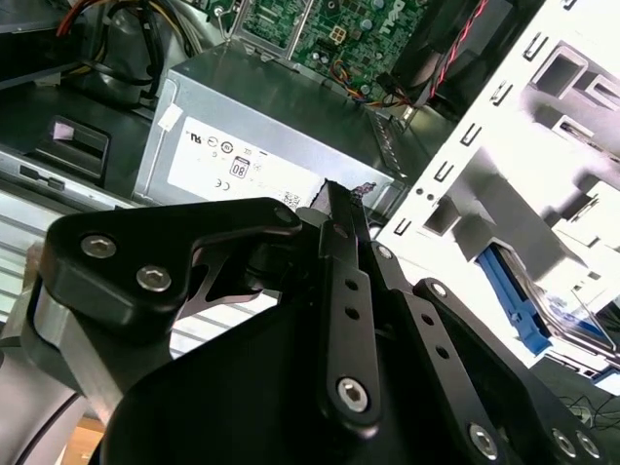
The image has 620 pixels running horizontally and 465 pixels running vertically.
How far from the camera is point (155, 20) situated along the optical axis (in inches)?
11.63

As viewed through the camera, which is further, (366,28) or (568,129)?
(568,129)

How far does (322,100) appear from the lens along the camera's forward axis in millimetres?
286

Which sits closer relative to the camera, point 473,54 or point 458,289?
point 473,54

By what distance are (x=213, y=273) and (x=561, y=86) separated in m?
0.320

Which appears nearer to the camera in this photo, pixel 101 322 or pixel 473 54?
pixel 101 322

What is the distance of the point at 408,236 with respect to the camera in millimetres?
218

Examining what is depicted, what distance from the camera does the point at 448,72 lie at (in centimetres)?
18.7

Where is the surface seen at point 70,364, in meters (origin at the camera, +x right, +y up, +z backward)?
(-0.046, -0.025, -0.073)

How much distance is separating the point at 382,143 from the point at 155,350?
0.225 m

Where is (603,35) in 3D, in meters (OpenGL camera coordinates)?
(0.239, 0.161, -0.311)

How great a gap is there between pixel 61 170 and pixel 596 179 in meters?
0.438

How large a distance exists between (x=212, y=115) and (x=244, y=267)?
0.120 meters

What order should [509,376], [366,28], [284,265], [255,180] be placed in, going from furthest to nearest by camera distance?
[366,28]
[255,180]
[284,265]
[509,376]

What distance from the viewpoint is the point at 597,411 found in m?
1.851

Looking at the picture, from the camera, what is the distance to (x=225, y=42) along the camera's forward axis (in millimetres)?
292

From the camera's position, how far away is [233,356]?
7.0 cm

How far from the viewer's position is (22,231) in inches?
9.02

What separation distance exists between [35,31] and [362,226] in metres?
0.269

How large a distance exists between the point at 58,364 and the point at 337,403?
5.9 cm

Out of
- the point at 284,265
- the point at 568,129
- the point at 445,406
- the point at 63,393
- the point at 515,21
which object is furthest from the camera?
the point at 63,393

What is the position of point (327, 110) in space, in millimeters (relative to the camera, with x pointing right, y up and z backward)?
(12, 85, -269)

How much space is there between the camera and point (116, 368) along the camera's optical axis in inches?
2.56
